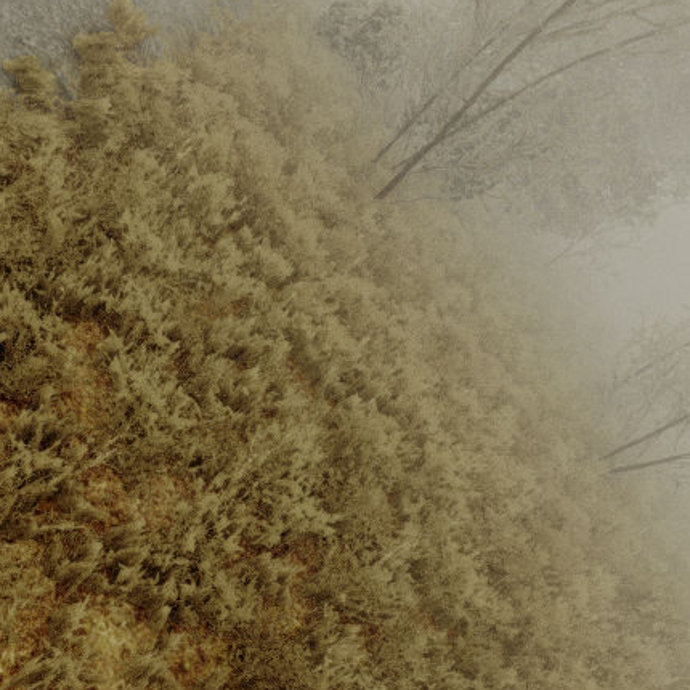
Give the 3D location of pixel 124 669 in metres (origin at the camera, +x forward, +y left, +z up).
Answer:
(2.55, 1.16, -1.72)

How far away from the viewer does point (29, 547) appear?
2.70m

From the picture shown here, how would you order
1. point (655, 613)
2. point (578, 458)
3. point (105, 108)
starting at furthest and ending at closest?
point (578, 458) > point (655, 613) > point (105, 108)

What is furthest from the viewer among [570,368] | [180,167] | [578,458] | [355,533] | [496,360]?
[570,368]

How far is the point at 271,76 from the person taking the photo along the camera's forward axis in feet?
29.6

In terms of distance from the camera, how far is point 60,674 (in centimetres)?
230

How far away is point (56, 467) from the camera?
281cm

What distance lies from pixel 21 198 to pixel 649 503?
550 inches

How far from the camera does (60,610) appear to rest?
2.48 metres

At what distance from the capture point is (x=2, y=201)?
3.44 meters

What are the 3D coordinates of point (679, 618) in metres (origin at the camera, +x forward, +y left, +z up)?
(7.61, -5.36, -4.38)

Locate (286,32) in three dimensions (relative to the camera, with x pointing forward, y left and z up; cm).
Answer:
(1151, 119, 636)

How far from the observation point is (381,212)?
9.62 metres

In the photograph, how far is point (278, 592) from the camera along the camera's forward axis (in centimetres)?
354

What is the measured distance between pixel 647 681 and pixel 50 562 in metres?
7.06

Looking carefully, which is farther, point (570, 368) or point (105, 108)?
point (570, 368)

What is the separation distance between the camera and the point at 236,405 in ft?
14.5

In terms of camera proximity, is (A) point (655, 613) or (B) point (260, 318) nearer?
(B) point (260, 318)

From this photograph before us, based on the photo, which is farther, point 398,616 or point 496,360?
point 496,360

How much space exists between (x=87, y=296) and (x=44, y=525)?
167 centimetres

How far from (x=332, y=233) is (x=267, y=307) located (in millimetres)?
2648

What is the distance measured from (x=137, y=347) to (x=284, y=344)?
1.38 m
